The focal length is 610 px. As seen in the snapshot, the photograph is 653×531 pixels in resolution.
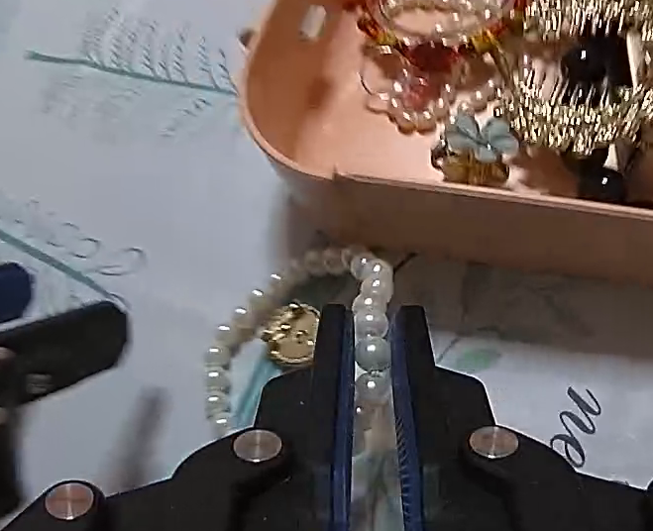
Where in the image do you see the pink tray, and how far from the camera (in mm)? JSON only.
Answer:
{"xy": [538, 220], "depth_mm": 135}

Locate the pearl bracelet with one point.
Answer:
(374, 354)

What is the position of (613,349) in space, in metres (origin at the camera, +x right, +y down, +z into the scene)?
(0.080, 0.026, 0.157)

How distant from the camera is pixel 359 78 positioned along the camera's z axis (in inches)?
8.10

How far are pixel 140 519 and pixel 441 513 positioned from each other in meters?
0.04

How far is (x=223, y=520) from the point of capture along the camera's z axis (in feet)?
0.23

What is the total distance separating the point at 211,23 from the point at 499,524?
224mm

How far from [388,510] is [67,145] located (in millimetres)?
185

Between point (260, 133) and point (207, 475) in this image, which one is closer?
point (207, 475)

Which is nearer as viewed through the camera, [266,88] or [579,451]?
[579,451]

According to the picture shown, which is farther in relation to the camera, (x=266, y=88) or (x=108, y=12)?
(x=108, y=12)

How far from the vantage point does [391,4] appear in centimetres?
21.0

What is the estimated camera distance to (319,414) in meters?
0.09

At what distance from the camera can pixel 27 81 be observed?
0.26 meters

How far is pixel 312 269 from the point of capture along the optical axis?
187 mm

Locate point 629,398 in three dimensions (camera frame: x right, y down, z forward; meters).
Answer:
(0.082, 0.039, 0.151)

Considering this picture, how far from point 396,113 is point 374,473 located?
11.3 cm

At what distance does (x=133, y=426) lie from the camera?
0.18 metres

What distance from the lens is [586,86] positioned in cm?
16.8
